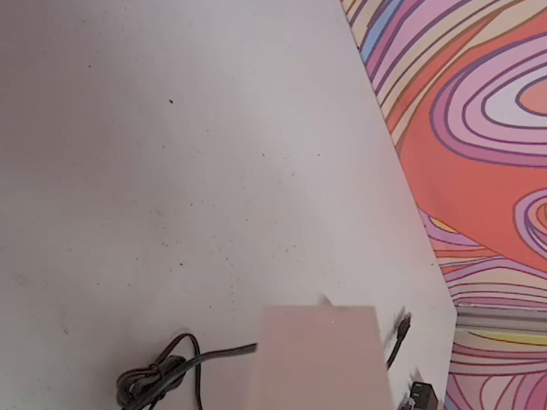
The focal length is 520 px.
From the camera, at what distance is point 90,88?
25.8 cm

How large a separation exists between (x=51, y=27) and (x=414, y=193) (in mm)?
562

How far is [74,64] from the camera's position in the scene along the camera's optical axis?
0.828ft

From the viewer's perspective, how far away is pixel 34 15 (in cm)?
23.7

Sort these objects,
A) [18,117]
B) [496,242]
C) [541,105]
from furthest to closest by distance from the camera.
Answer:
[496,242] > [541,105] > [18,117]

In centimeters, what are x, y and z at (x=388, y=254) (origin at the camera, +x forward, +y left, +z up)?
(58.8, -13.4, -5.5)

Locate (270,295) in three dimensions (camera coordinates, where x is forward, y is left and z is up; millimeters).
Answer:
(377, 1, -63)

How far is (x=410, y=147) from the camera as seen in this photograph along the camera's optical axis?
658 mm

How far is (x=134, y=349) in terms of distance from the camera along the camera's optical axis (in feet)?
0.872

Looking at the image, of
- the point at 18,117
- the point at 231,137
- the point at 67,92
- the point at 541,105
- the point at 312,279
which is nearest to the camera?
the point at 18,117

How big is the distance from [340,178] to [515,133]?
0.247 metres

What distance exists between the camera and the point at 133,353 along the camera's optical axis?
26.6 cm

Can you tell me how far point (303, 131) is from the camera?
1.405ft

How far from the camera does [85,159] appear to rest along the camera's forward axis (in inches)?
9.95

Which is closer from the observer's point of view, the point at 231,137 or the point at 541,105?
the point at 231,137

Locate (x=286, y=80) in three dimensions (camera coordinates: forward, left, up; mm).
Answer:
(407, -12, 82)

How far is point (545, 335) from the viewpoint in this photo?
85.9 centimetres

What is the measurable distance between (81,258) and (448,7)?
1.355ft

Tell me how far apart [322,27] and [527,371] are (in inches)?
26.64

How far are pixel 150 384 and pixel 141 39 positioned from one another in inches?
6.42

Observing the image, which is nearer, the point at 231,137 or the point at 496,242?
the point at 231,137

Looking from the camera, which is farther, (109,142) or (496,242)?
(496,242)

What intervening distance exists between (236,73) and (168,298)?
0.479ft
